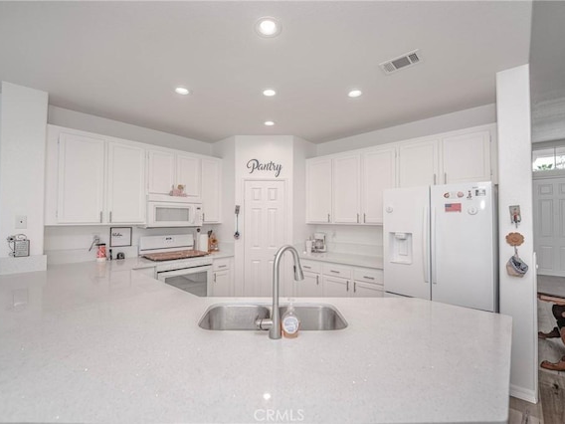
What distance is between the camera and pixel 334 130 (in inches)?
145

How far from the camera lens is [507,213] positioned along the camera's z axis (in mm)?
2165

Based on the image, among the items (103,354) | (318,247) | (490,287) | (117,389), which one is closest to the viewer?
(117,389)

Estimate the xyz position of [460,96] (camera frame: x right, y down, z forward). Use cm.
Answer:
(167, -109, 263)

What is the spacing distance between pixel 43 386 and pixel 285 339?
79cm

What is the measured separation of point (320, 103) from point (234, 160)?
1.54m

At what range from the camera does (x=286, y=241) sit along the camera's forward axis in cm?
375

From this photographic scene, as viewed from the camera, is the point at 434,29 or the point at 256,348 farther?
the point at 434,29

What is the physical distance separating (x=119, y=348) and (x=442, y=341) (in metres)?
1.25

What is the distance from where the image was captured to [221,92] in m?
2.51

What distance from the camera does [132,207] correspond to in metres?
3.06

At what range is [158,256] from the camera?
3.20 metres

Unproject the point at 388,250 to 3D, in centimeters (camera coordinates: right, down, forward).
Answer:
(107, 39, 280)

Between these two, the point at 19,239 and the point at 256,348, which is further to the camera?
the point at 19,239

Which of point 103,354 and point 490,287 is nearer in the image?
point 103,354

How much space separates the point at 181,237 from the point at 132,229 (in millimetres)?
620

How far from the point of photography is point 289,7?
153 cm

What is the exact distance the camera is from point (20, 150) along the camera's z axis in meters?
2.29

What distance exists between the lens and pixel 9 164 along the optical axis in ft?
7.34

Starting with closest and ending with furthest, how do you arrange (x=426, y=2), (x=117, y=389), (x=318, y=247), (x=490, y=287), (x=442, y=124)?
(x=117, y=389)
(x=426, y=2)
(x=490, y=287)
(x=442, y=124)
(x=318, y=247)

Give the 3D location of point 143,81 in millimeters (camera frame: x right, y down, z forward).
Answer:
(-1188, -1117, 2282)

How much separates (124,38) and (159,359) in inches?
75.9

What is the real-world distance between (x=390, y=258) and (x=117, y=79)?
2.99 metres
